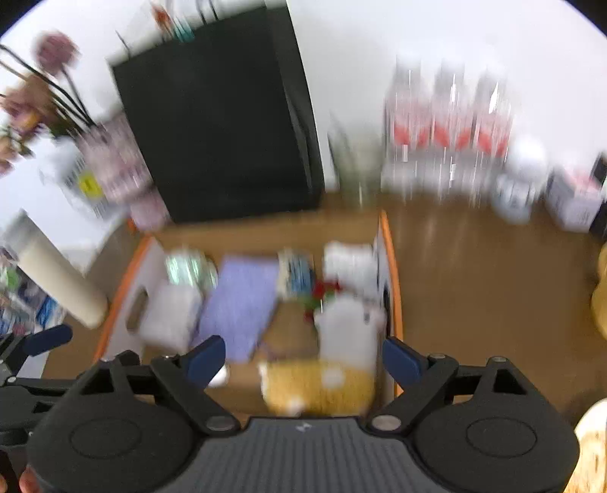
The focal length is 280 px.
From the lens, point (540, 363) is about 239 millimeters away.
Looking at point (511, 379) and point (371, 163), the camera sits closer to point (511, 379).
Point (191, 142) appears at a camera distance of 339 millimeters.
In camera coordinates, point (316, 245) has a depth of 365 millimeters.
